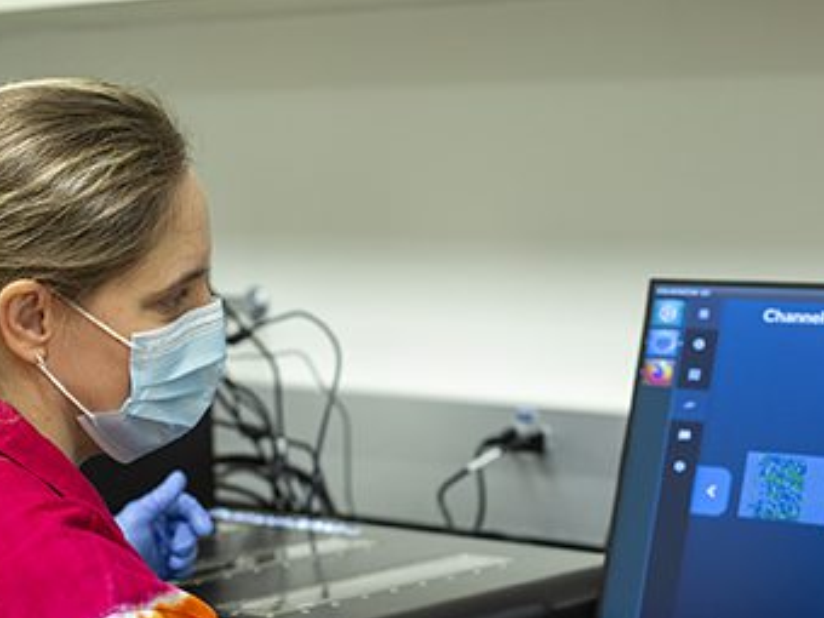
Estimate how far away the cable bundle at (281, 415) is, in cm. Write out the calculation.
Edge pixels: (260, 289), (267, 513)
True span ≈ 25.6 cm
Span in pixels = √((267 - 260)² + (513 - 289)²) = 224 px
Focal length ≈ 1870 px
Depth = focal length × true span / span in pixels = 1870 × 25.6 / 224 = 213.7 cm
